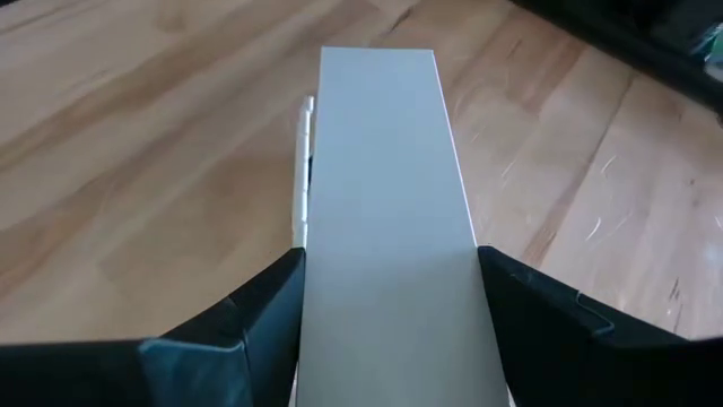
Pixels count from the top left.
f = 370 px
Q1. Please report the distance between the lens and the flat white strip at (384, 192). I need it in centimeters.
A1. 10.9 centimeters.

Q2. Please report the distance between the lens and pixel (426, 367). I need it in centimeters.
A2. 8.3 centimeters.

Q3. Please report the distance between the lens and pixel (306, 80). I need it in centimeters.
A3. 23.9 centimeters.

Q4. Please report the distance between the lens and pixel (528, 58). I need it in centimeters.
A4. 27.9 centimeters.

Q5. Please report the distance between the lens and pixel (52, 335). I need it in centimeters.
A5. 15.5 centimeters.

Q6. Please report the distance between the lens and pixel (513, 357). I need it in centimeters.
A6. 8.3 centimeters.

